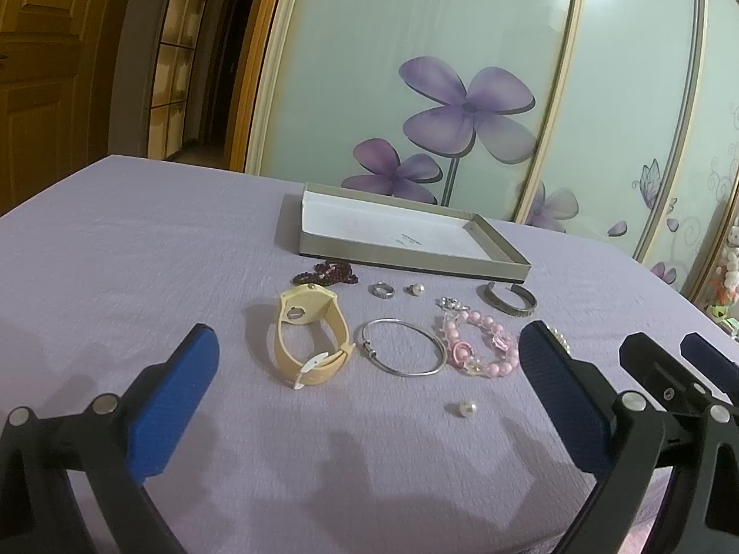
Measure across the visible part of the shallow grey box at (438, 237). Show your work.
Real span ~ 30.6 cm
Edges: (301, 218), (516, 248)
Span in the image = sqrt((516 - 301)**2 + (248 - 218)**2) = 217 px
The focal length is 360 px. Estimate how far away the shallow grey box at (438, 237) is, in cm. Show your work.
Distance = focal length * real span / span in the image = 360 * 30.6 / 217 = 50.8 cm
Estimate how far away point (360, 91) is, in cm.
88.9
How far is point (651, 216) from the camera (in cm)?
127.0
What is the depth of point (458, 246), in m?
0.520
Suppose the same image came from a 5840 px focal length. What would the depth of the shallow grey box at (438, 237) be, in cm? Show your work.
Distance = focal length * real span / span in the image = 5840 * 30.6 / 217 = 823.5 cm
